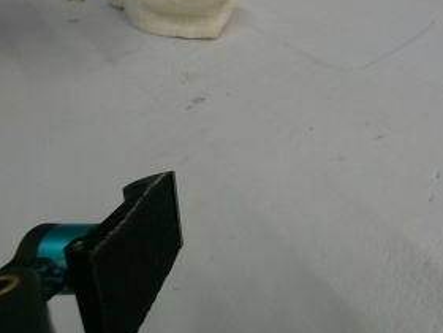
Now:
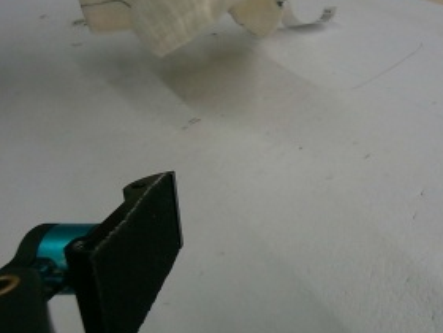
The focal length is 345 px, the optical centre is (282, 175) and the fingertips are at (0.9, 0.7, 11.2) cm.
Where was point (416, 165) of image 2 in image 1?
[431, 146]
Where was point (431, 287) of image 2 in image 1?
out of view
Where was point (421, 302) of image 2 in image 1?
[440, 286]
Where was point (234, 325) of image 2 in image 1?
[246, 312]
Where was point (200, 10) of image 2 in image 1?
out of view
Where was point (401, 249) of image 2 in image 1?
[418, 233]
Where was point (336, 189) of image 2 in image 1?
[348, 171]
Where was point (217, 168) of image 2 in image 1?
[224, 149]
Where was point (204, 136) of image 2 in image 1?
[210, 115]
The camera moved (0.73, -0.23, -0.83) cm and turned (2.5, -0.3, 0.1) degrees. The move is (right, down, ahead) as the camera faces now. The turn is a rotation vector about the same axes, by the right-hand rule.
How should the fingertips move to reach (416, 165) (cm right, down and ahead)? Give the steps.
In image 1: (431, 146)
Lens distortion: small
Without the rotation = (431, 146) rotated by (-2.5, 0.3, -0.1) degrees = (433, 161)
Parallax in x = 433 - 416 = 17 px
Pixels from centre = 433 - 282 = 151 px
Depth = (focal length * move right - pixels from centre * move ahead) / parallax = (345 * 0.73 - 151 * (-0.83)) / 17 = (251.85 - (-125.33)) / 17 = 377.18 / 17 = 22.2 cm
Right of the camera = (x - centre x) * depth / focal length = (416 - 282) * 22.2 / 345 = 8.6 cm
Down from the camera = (y - centre y) * depth / focal length = (165 - 175) * 22.2 / 345 = -0.6 cm
From the fingertips = (right, down, depth) - fingertips = (8.6, -0.6, 22.2) - (0.9, 0.7, 11.2) = (7.7, -1.3, 11.0) cm
Between the fingers? no
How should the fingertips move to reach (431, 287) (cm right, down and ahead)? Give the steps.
In image 1: out of view, so can't triangulate
Depth ≈ 16.3 cm
Right of the camera = (x - centre x) * depth / focal length = (431 - 282) * 16.3 / 345 = 7.0 cm
Down from the camera = (y - centre y) * depth / focal length = (287 - 175) * 16.3 / 345 = 5.3 cm
From the fingertips = (right, down, depth) - fingertips = (7.0, 5.3, 16.3) - (0.9, 0.7, 11.2) = (6.1, 4.6, 5.1) cm
Between the fingers? no
